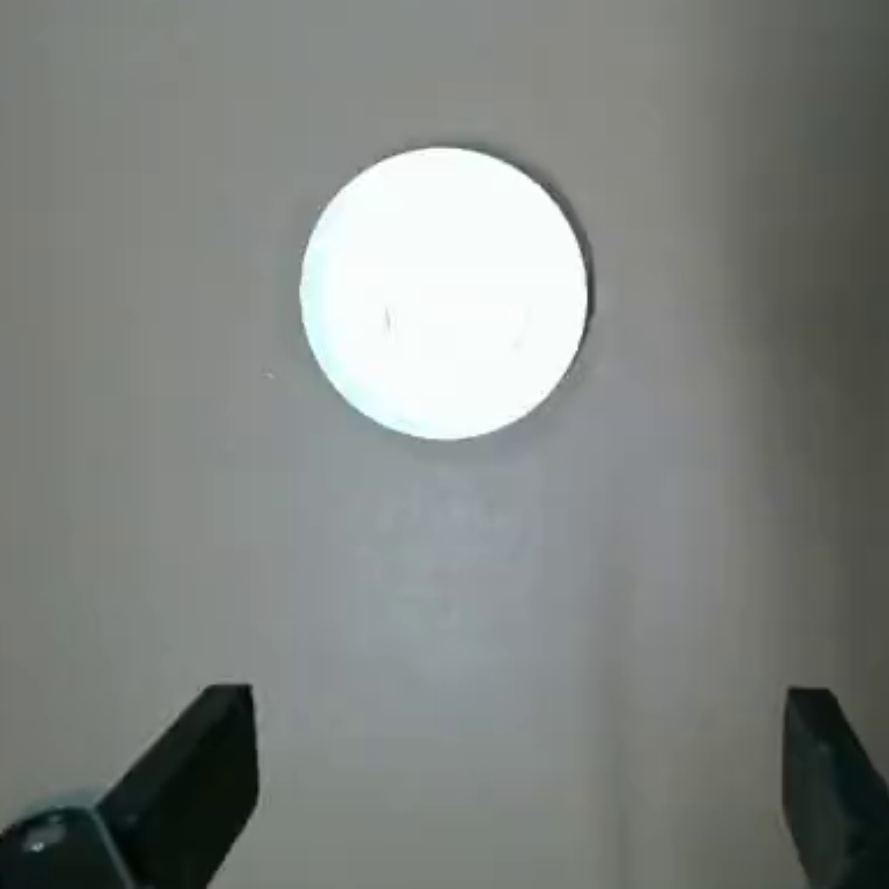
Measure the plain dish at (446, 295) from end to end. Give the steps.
Physical size ≈ 18.8 cm
Edges: (445, 147), (445, 439)
Size in the image = 439 - 147 = 292 px
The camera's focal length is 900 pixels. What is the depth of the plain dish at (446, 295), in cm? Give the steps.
Distance from the camera = focal length × physical size / size in the image = 900 × 18.8 / 292 = 57.9 cm
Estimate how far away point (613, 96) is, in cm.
57.6
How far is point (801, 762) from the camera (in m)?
0.130
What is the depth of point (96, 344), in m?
0.609
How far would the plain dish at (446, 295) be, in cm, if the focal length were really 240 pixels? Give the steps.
Distance from the camera = focal length × physical size / size in the image = 240 × 18.8 / 292 = 15.5 cm
